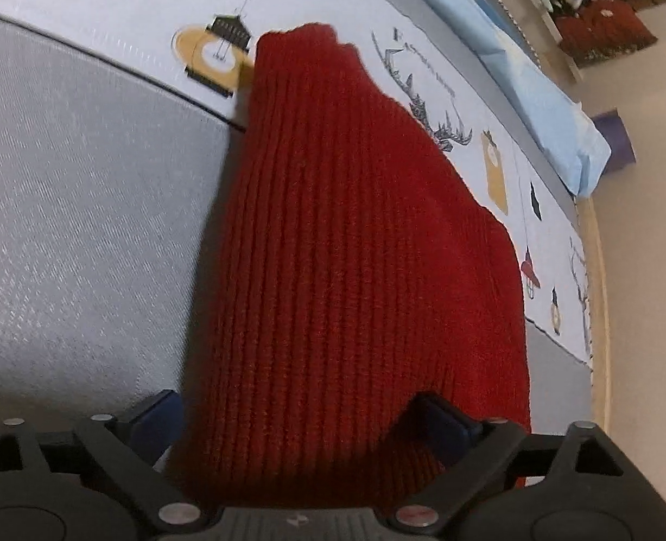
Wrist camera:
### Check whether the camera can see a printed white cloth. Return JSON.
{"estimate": true}

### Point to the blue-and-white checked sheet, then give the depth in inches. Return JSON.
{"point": null, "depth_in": null}

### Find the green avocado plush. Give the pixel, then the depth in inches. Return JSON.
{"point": null, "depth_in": null}

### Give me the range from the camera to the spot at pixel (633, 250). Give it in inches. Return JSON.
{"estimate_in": 44.3}

